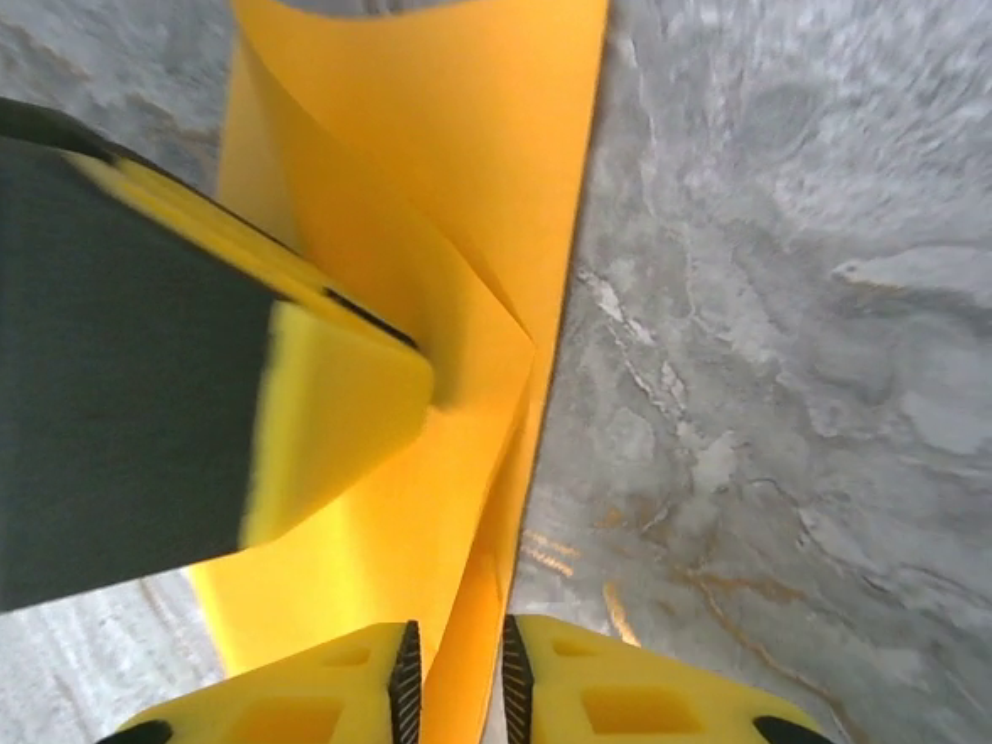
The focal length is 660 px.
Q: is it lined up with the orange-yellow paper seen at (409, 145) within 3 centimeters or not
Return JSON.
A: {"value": false}
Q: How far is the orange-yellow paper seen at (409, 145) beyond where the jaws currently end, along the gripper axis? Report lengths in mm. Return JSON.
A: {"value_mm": 67}
